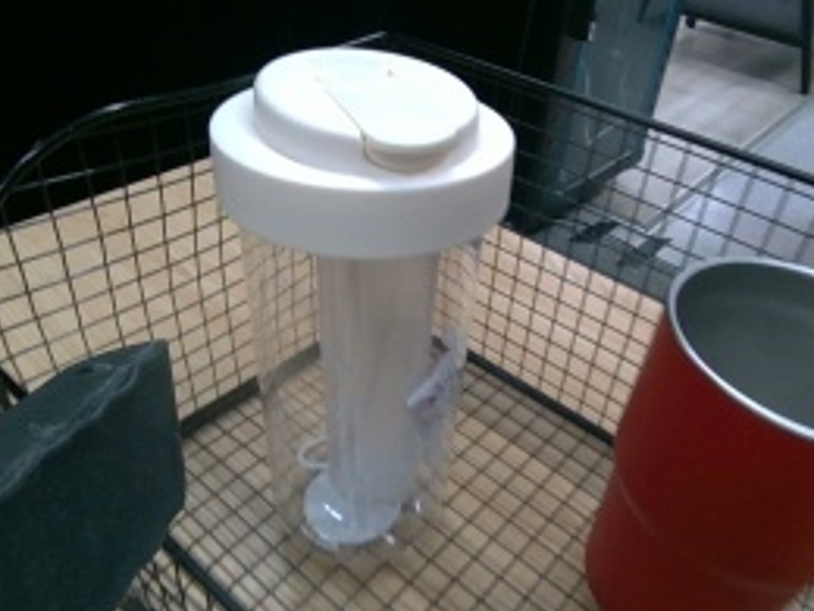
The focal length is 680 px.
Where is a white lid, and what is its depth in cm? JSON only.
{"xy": [361, 151], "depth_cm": 16.3}
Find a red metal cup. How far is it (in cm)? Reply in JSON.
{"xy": [731, 521], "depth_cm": 18.7}
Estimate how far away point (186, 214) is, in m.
0.485
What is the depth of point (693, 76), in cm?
290.3
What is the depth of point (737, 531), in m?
0.187
